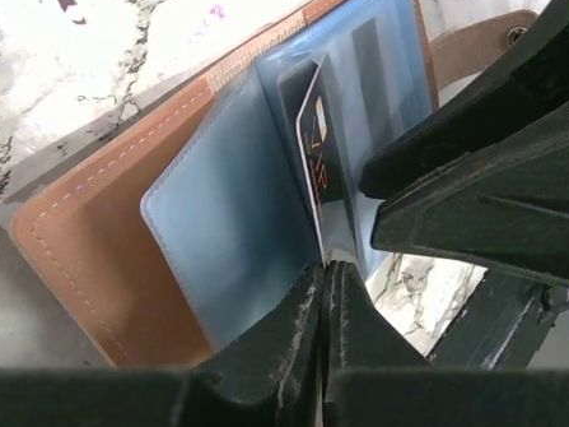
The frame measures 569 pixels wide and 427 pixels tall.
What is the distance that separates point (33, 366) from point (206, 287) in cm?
4.2

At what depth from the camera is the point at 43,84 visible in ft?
0.401

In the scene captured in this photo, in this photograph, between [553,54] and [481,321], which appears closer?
[553,54]

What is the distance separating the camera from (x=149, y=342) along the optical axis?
0.465 ft

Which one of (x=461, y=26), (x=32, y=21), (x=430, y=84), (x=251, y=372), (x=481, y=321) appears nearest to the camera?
(x=251, y=372)

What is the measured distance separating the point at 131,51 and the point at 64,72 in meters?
0.017

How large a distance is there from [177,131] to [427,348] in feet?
0.626

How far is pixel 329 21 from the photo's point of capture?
16.6 cm

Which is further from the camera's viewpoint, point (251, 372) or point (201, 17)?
point (201, 17)

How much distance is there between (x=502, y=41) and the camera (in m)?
0.225

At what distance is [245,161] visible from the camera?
14.8 centimetres

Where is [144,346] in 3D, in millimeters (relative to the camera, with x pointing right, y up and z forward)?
(-34, -32, 141)

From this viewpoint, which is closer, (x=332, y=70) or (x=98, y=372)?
(x=98, y=372)

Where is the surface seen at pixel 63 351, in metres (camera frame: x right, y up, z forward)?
(-0.051, -0.032, 0.138)

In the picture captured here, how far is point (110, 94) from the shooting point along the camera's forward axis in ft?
0.434

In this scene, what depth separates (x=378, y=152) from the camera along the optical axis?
0.195 metres

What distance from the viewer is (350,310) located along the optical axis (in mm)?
105

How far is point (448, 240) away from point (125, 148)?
9.6cm

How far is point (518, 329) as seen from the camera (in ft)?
1.187

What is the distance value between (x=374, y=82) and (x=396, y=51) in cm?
1.6

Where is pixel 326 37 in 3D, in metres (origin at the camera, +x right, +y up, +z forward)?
(0.013, 0.053, 0.166)

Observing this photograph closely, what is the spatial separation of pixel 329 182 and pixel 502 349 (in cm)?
23.9

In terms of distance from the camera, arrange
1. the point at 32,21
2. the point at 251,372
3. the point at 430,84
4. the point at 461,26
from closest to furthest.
the point at 251,372 < the point at 32,21 < the point at 430,84 < the point at 461,26
